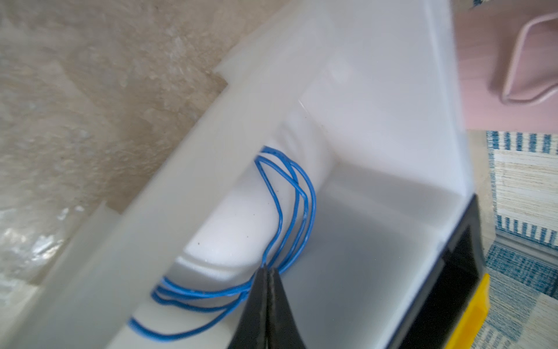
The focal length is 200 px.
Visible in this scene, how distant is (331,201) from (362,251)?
1.42 inches

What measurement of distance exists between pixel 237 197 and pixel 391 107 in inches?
3.59

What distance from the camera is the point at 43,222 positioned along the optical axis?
84mm

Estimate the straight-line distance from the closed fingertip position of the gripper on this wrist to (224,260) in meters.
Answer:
0.04

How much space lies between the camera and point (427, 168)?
94 millimetres

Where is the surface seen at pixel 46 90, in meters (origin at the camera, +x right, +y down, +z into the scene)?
(-0.086, -0.029, 0.076)

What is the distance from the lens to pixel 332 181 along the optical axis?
0.14m

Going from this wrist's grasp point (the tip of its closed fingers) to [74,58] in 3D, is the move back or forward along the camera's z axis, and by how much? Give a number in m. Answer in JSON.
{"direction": "back", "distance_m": 0.017}

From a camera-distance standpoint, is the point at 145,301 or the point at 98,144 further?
the point at 145,301

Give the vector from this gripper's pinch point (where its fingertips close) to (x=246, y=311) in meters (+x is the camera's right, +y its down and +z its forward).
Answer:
(-0.006, -0.008, -0.031)

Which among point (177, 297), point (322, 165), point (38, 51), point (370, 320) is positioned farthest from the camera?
point (322, 165)

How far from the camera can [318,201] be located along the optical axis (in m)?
0.14

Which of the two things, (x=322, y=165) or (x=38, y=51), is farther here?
(x=322, y=165)

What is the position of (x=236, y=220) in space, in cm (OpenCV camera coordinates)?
(-2.0, 3.1, 12.7)

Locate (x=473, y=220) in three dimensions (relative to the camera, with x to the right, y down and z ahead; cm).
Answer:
(11.3, 2.7, 10.7)

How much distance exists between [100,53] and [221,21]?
0.180ft

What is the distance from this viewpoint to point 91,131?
8.5 centimetres

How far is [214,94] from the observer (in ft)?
0.34

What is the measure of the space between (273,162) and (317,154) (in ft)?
0.12

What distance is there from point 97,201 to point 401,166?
6.04 inches

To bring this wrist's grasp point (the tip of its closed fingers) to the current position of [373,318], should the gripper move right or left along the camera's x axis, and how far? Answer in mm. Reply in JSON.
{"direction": "right", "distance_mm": 51}

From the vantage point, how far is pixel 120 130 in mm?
89

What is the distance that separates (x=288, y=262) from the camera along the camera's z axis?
13.4 cm

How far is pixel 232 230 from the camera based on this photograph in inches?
5.00

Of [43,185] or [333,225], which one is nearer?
[43,185]

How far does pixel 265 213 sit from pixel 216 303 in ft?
0.22

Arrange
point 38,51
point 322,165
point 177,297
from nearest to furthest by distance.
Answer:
point 38,51 < point 177,297 < point 322,165
